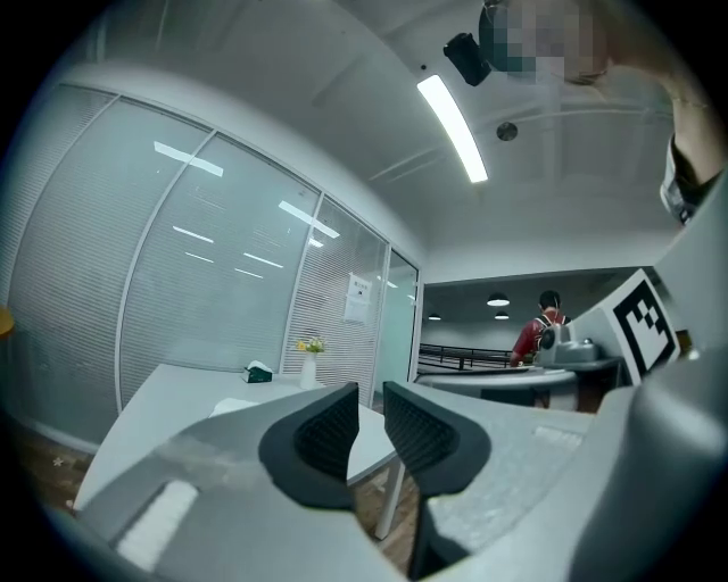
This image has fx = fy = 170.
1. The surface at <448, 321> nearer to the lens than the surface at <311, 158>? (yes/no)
no
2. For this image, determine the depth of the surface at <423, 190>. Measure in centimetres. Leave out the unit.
261
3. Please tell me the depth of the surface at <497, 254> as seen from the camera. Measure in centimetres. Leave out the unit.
209
